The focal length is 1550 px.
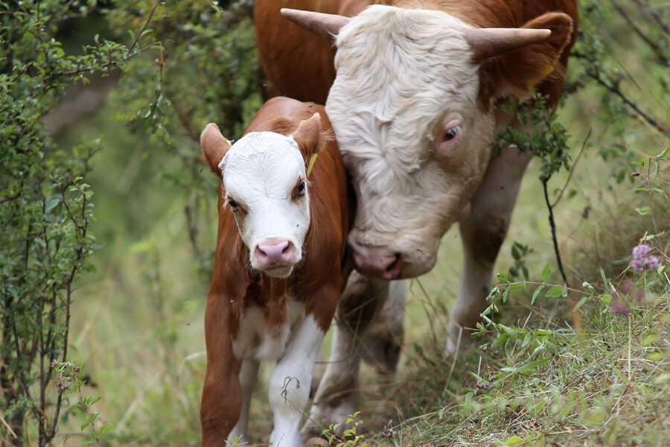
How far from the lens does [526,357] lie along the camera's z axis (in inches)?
271

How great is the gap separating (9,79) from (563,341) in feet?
9.01

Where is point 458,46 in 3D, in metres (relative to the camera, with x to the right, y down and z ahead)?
(0.60, -0.85, 7.47)

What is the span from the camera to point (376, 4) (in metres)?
8.27

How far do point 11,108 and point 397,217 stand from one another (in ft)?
6.01

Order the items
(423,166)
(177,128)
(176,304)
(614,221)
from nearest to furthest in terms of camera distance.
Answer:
1. (423,166)
2. (614,221)
3. (177,128)
4. (176,304)

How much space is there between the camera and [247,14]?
1145 centimetres

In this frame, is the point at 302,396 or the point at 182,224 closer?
the point at 302,396

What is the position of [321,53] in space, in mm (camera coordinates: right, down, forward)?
(-82, -1014, 9242)

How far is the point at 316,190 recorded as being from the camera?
261 inches

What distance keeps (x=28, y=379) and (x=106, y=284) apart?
852 centimetres

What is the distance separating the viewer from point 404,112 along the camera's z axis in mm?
7273

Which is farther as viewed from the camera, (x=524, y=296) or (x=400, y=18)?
(x=524, y=296)

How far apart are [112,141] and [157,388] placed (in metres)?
9.98

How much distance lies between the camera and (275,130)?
6598mm

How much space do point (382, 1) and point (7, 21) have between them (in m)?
2.08

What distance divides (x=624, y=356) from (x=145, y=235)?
13.7m

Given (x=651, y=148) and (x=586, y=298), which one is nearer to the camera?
(x=586, y=298)

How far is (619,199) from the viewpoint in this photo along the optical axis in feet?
35.8

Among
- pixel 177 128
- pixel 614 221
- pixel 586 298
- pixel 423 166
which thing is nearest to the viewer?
pixel 586 298

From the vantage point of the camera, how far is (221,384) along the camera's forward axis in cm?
637

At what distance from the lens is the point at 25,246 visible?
24.7 feet

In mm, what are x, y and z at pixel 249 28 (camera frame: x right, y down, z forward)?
(-607, -1386, 11039)
